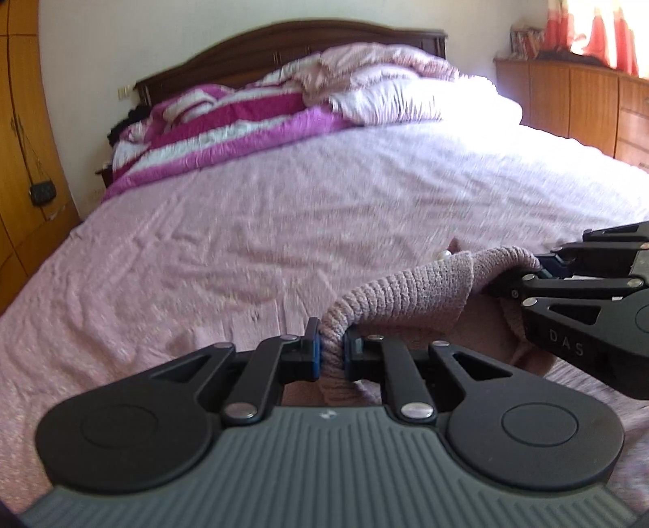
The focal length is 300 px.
(1) pixel (95, 306) or pixel (170, 341) nearer to camera
Solution: pixel (170, 341)
(2) In terms of distance from the camera, does pixel (546, 178) exceed pixel (375, 346)? (yes/no)
Solution: yes
(3) For this image, determine the depth of pixel (393, 64). Use inches.
Solution: 42.6 in
(4) Which is closer: pixel (164, 118), pixel (373, 191)?
Solution: pixel (373, 191)
(5) Measure pixel (373, 191) to pixel (164, 118), straight line. Use inches.
Solution: 60.0 in
